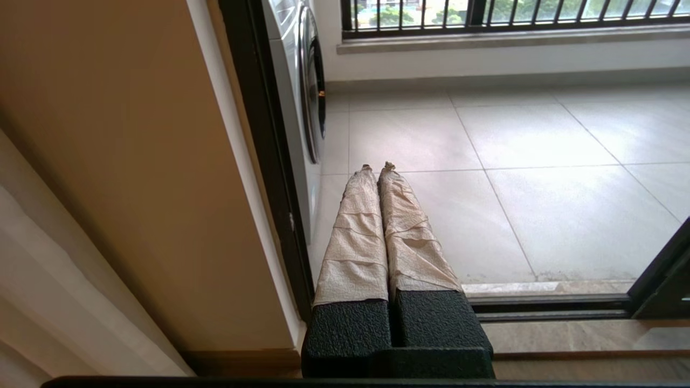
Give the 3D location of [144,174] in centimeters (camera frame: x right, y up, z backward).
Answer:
(-37.2, 4.7, -63.5)

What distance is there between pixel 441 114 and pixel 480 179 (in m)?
0.655

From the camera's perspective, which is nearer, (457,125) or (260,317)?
(260,317)

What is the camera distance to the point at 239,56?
56.0 centimetres

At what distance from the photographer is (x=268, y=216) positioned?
793 millimetres

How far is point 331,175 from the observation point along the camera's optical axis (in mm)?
1827

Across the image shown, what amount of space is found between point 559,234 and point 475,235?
1.063ft

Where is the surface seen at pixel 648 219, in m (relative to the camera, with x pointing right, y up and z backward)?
(1.231, -0.076, -1.409)

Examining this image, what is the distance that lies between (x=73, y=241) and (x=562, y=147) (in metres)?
2.050

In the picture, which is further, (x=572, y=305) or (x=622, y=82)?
(x=622, y=82)

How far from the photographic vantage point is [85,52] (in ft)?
1.597

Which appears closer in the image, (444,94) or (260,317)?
(260,317)

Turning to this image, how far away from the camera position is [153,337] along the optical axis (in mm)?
938

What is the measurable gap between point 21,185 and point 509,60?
100.76 inches

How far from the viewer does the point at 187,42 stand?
0.462 metres

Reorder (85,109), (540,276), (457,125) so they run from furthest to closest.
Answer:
(457,125) > (540,276) > (85,109)

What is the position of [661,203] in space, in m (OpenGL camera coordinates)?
(1.341, -0.013, -1.472)

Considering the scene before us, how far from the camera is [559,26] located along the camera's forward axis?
226.9 centimetres

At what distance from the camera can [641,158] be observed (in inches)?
66.93

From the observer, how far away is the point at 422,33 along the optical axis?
2.381 metres

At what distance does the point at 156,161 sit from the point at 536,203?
4.854ft

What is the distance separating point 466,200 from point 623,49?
1.694 metres

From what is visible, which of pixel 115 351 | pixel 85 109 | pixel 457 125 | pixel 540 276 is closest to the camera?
pixel 85 109
